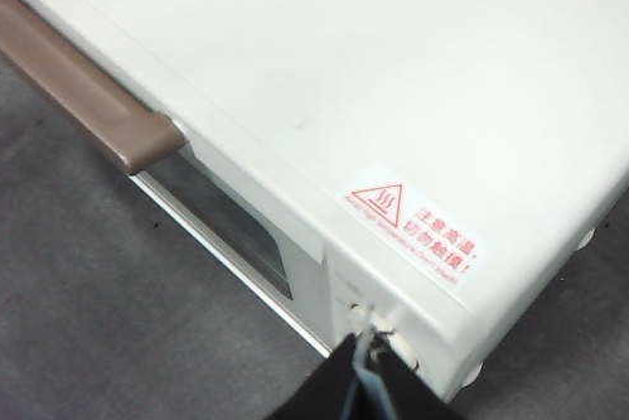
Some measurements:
After turning this image 90 degrees to the right, is the beige handle in the bottom or top half?
(A) bottom
(B) top
Answer: (B)
If the camera had to dodge the beige handle, which way should it dodge, left or right?
(A) right
(B) left
Answer: (A)
